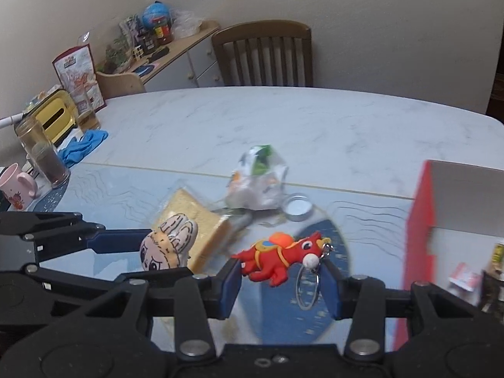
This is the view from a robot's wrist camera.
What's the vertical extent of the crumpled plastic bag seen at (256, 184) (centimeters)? It's 6.6 centimetres tall.
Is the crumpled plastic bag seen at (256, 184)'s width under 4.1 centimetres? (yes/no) no
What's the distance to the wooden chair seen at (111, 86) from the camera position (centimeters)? The camera is 78.6 centimetres from the wooden chair seen at (111, 86).
